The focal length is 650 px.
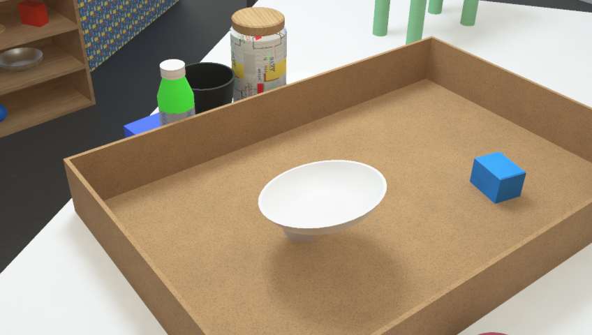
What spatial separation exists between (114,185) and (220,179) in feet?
0.429

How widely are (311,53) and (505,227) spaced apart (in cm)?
52.5

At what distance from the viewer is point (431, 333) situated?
59.3 centimetres

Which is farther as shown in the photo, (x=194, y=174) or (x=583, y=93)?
(x=583, y=93)

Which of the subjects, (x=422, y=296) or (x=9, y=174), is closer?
(x=422, y=296)

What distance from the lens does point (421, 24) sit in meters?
1.146

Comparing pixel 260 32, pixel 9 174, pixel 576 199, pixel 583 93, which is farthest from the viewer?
pixel 9 174

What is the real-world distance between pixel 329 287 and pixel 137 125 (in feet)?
1.253

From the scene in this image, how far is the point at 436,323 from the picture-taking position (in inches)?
23.25

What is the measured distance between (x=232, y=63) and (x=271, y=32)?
0.253 ft

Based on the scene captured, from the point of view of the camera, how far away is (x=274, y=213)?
691 mm

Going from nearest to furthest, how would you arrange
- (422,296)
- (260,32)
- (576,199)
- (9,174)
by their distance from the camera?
(422,296), (576,199), (260,32), (9,174)

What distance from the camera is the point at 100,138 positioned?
208.3cm

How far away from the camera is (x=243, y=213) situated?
2.547 ft

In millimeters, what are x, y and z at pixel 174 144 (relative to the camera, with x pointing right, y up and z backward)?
(-153, 29, -817)

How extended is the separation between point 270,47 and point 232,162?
0.164 m

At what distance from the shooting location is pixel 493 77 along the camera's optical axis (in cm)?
96.0

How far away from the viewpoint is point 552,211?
2.581 ft

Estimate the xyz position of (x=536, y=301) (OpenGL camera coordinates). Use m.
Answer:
(0.247, -0.137, -0.670)

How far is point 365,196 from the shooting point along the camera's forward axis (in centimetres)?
70.1

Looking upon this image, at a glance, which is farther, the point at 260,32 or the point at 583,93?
the point at 583,93

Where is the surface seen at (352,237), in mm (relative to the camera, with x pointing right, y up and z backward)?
(65, -80, -743)

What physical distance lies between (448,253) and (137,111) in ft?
5.545
